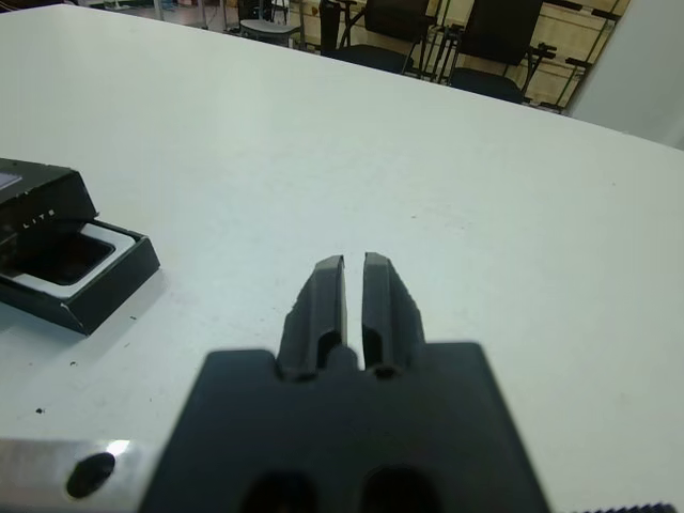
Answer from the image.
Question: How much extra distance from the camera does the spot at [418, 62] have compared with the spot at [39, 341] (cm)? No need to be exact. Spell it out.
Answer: two hundred nineteen centimetres

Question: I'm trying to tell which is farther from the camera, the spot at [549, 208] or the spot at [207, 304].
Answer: the spot at [549, 208]

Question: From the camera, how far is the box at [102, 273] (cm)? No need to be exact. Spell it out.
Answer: fourteen centimetres

